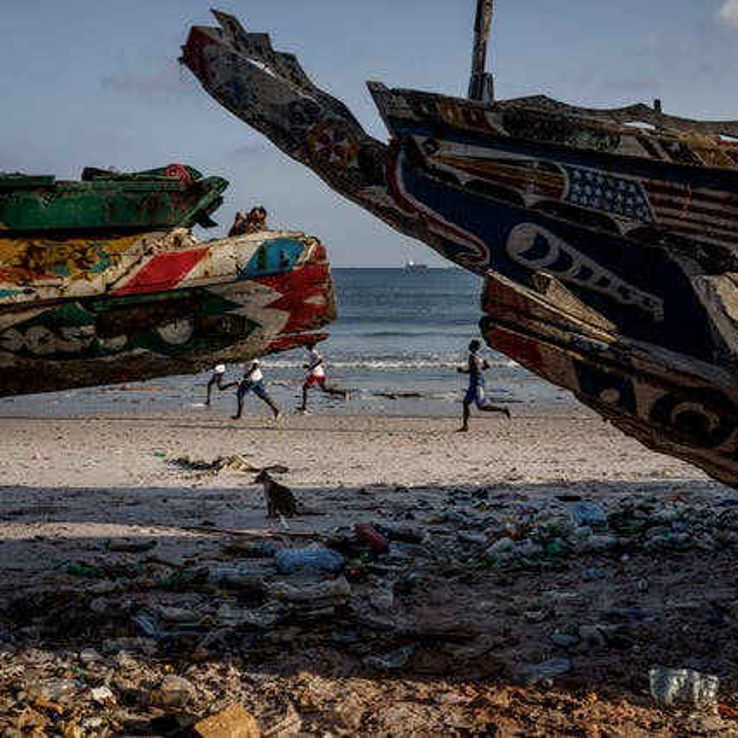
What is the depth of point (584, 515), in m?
7.707
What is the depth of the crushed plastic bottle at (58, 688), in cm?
412.1
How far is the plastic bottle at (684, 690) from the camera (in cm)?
418.4
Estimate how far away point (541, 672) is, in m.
4.494
